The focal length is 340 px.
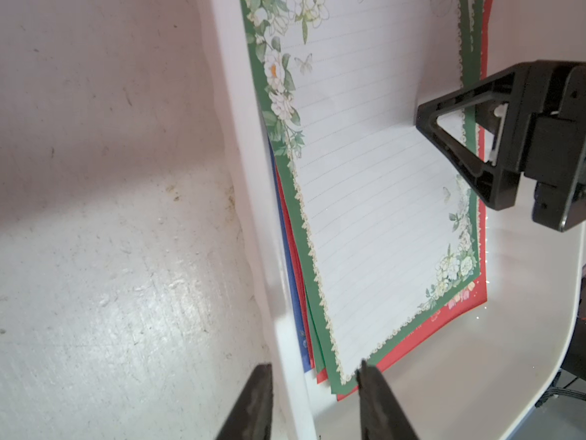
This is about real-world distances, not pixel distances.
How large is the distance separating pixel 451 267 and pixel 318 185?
0.151m

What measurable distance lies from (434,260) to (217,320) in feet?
0.553

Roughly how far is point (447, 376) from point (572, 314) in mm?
110

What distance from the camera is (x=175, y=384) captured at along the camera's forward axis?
0.590 feet

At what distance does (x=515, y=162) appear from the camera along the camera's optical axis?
0.155 m

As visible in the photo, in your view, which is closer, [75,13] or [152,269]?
[75,13]

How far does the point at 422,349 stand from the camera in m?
0.271

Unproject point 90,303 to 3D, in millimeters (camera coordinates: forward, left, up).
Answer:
(153, 86, -33)

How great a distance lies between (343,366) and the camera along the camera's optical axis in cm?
22.8

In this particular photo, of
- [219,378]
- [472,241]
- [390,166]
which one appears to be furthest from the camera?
[472,241]

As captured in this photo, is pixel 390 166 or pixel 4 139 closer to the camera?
pixel 4 139

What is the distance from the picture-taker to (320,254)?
0.199m

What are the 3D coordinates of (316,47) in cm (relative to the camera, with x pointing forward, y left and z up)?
(16.8, -1.3, 8.4)

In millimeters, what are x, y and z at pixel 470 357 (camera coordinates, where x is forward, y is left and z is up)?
(271, -145, -104)

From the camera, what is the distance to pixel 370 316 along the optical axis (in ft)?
0.764

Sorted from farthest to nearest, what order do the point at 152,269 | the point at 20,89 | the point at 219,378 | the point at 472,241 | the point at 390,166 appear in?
1. the point at 472,241
2. the point at 390,166
3. the point at 219,378
4. the point at 152,269
5. the point at 20,89

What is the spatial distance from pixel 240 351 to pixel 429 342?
0.543 ft

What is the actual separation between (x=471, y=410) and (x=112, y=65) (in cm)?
28.9

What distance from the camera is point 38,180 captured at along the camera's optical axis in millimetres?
134

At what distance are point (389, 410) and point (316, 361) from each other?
0.477ft

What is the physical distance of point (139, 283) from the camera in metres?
0.160

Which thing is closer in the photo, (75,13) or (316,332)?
(75,13)

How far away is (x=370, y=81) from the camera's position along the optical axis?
18.9 centimetres
